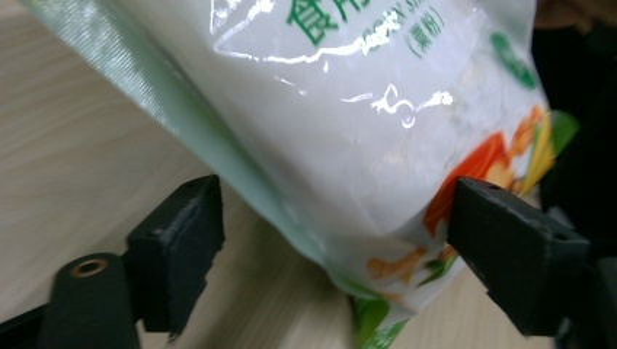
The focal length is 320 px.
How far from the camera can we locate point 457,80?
9.2 centimetres

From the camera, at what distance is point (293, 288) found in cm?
13.7

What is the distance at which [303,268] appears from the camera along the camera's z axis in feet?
0.475

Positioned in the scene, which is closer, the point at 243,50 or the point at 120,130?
the point at 243,50

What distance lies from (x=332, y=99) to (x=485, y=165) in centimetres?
5.0

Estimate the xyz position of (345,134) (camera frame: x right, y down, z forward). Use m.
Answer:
(0.010, -0.011, 0.083)

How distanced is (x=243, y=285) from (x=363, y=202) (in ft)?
0.226

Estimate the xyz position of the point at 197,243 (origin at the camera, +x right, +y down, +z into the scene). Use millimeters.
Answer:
(-28, 17, 78)

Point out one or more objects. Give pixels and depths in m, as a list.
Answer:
- bag (364, 109): 0.084 m

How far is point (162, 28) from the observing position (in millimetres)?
69

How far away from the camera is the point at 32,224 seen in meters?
0.109

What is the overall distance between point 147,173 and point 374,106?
10.4 centimetres

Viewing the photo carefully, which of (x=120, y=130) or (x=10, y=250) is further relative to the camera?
(x=120, y=130)

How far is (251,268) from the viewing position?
0.134 m

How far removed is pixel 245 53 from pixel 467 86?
69 mm

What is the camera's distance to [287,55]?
0.076 m

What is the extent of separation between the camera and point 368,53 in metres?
0.085

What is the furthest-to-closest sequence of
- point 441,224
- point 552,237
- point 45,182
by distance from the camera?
1. point 45,182
2. point 441,224
3. point 552,237
